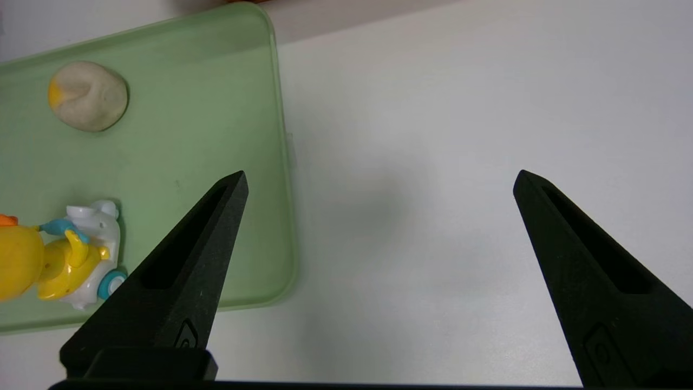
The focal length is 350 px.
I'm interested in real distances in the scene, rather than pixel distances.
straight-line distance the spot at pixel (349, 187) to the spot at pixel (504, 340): 16 cm
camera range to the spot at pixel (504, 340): 25 cm
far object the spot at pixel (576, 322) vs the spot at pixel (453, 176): the spot at pixel (453, 176)
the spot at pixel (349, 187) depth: 29 cm
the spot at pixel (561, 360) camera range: 25 cm
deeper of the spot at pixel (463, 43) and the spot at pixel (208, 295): the spot at pixel (463, 43)
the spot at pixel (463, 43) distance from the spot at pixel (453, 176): 11 cm
